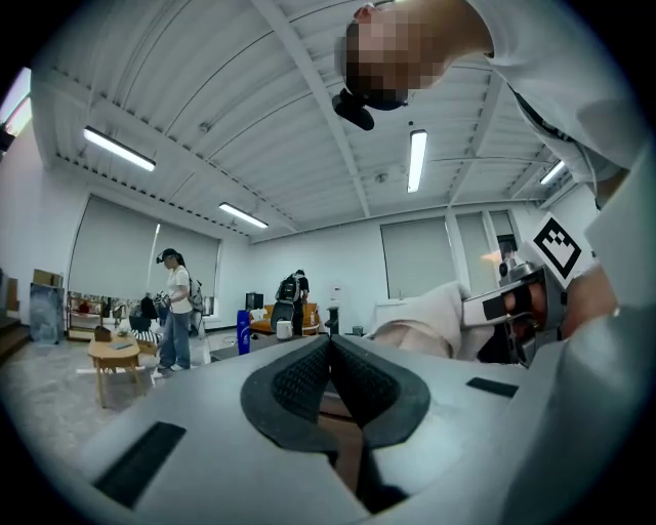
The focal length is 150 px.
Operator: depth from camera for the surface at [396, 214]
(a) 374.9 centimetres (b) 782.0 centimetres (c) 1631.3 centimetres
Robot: a
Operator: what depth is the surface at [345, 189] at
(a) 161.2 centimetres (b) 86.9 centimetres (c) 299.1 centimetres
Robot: c
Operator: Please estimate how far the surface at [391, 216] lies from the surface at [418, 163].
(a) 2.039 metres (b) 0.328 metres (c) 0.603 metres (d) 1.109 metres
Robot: a
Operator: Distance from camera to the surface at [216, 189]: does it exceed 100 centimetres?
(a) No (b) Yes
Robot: b
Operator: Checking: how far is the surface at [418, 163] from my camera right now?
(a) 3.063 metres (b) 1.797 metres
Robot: b
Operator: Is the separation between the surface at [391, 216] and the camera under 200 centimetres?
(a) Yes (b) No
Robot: b
